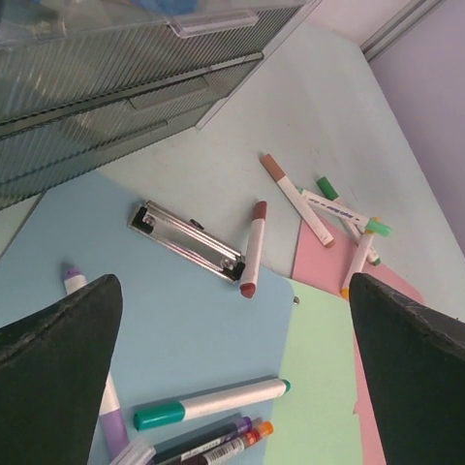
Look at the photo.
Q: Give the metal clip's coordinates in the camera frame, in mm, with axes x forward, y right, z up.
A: (321, -64, 9)
